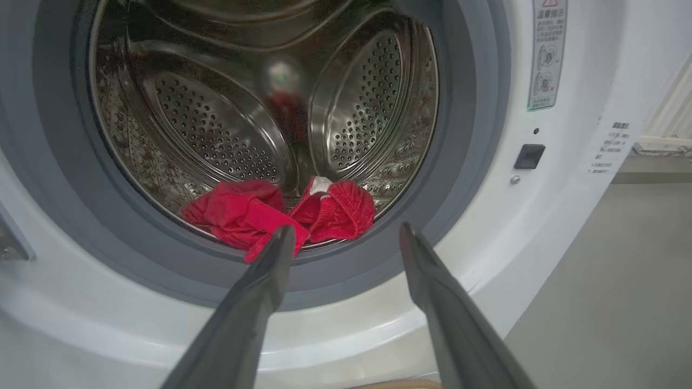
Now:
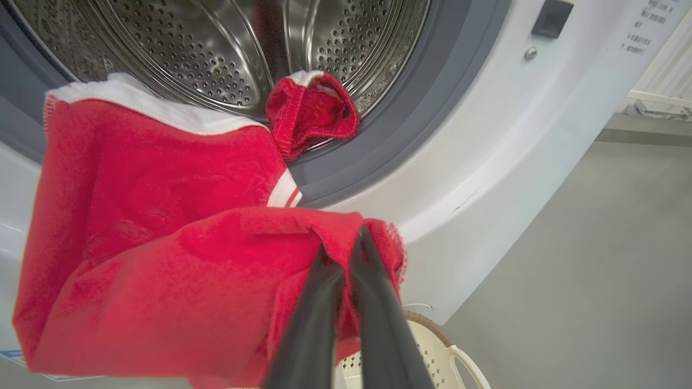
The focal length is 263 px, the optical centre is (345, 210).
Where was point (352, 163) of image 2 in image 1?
[379, 263]
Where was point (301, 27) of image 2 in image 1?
[322, 124]
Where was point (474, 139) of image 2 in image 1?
[477, 239]
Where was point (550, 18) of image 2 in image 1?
[528, 155]
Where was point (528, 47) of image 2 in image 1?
[512, 176]
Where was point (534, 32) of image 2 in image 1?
[516, 167]
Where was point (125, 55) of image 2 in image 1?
[171, 148]
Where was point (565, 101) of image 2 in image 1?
[548, 211]
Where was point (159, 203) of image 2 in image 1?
hidden
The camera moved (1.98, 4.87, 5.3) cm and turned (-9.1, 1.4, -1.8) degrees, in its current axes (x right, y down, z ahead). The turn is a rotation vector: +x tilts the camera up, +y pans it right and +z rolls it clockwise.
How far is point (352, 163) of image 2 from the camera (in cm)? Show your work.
Match in image 1: (379, 263)
Lens distortion: small
Corrected for the turn = (379, 263) rotated by (9.1, -1.4, 1.8) degrees = (371, 221)
Disparity in y = 221 − 163 = 58 px
Pixels from centre = 221 − 210 = 11 px
Depth = (focal length × move down − pixels from centre × move ahead) / disparity = (263 × 4.87 − 11 × 5.3) / 58 = (1280.81 − 58.3) / 58 = 1222.51 / 58 = 21.1 cm
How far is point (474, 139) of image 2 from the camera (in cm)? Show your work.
Match in image 1: (477, 239)
Lens distortion: small
Corrected for the turn = (477, 239) rotated by (9.1, -1.4, 1.8) degrees = (468, 201)
Disparity in y = 201 − 139 = 62 px
Pixels from centre = 201 − 210 = -9 px
Depth = (focal length × move down − pixels from centre × move ahead) / disparity = (263 × 4.87 − (-9) × 5.3) / 62 = (1280.81 − (-47.7)) / 62 = 1328.51 / 62 = 21.4 cm
